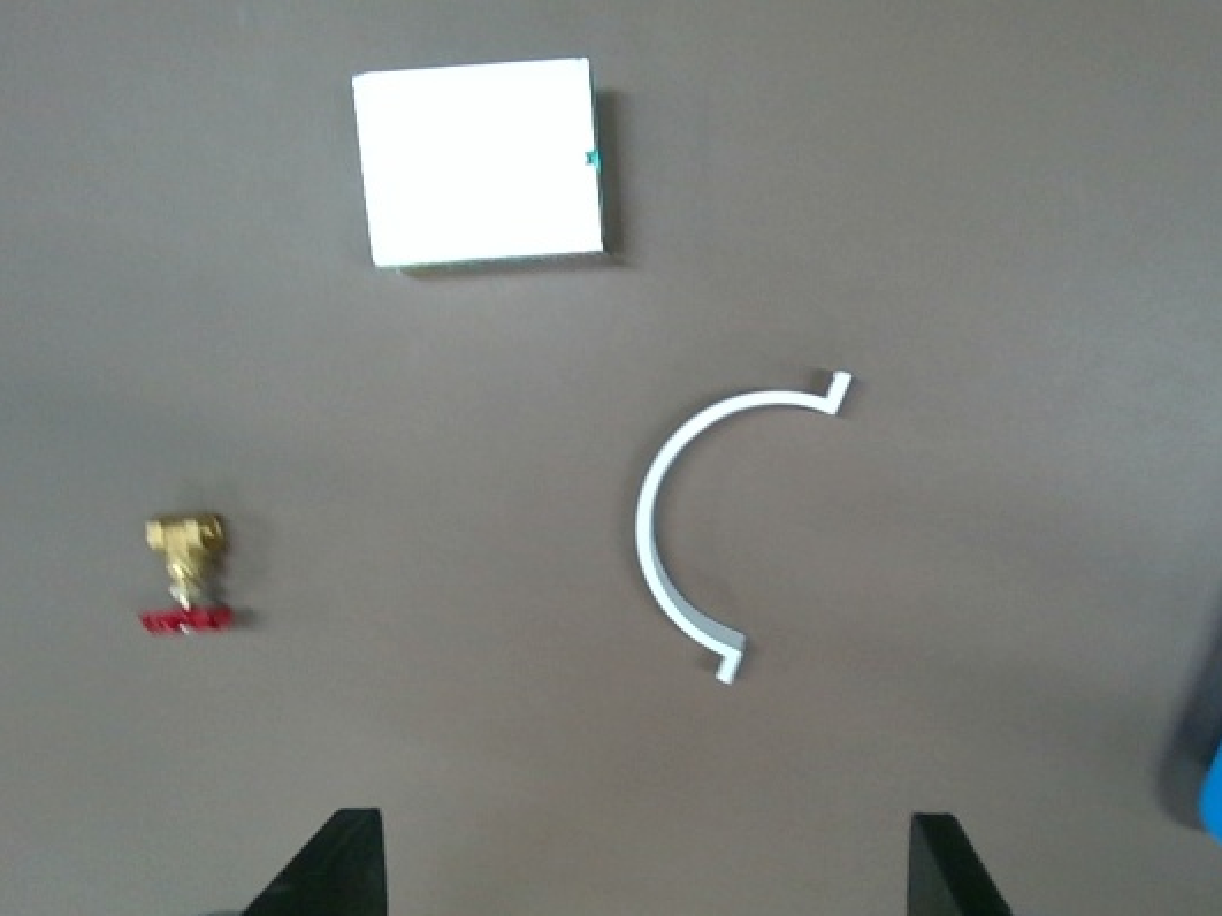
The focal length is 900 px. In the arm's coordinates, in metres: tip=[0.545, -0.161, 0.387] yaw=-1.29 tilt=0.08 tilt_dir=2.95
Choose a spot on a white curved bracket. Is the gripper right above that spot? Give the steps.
White curved bracket: at (691, 622)
Going straight down, the gripper lands at: (709, 521)
Gap right in the image ≈ -0.012 m
Gap up in the image ≈ -0.058 m
Image right, in the arm's axes = (cos(yaw), sin(yaw)) = (cos(-1.29), sin(-1.29)) = (0.277, -0.961)
Image up, in the arm's axes = (-sin(yaw), cos(yaw)) = (0.961, 0.277)
Move = gap right × image right + gap up × image up = -0.012 × (0.277, -0.961) + (-0.058) × (0.961, 0.277) = (-0.059, -0.005) m
Goal = tip + move = (0.545, -0.161) + (-0.059, -0.005) = (0.486, -0.166) m
Length of the move = √((-0.059)² + (-0.005)²) = 0.059 m
Lined up (within 0.02 m)? 0.059 ≥ 0.02, so no
